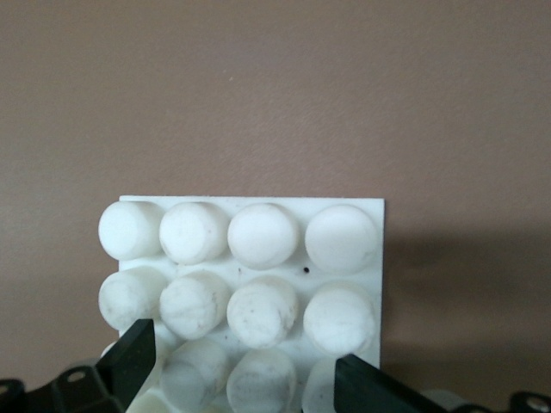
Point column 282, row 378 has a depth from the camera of 14.0 centimetres.
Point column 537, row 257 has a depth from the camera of 13.6 centimetres.
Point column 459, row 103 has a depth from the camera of 14.3 centimetres.
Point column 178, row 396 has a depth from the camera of 14.8 centimetres.
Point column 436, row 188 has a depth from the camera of 14.6 centimetres.
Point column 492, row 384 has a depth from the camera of 14.0 centimetres.
